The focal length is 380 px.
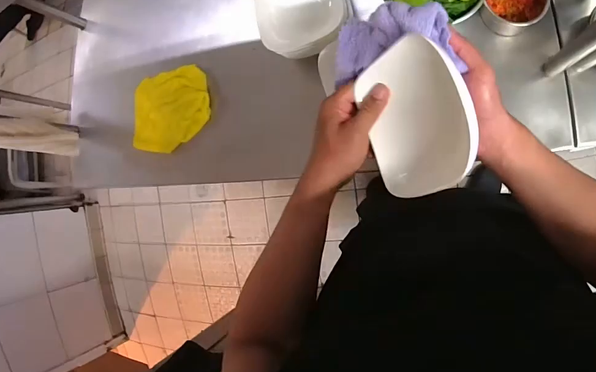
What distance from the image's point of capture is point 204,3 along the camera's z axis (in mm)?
750

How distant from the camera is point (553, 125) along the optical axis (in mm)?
546

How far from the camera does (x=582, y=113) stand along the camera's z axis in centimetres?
51.3

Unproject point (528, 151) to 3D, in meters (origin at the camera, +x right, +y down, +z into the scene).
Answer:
(0.242, -0.032, 0.347)

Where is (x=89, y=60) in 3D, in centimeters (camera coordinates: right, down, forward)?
(-56.9, -28.9, 84.7)

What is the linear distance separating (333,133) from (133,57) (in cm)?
62.4

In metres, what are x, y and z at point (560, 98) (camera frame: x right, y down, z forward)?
(0.454, -0.146, 0.533)

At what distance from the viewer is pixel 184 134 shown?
762 millimetres

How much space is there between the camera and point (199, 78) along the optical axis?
74.4 cm

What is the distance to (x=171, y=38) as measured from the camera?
30.35 inches

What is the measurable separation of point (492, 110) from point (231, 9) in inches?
24.15

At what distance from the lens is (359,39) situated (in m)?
0.399

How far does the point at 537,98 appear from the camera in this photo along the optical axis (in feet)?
1.816

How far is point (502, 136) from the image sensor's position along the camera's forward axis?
353 mm
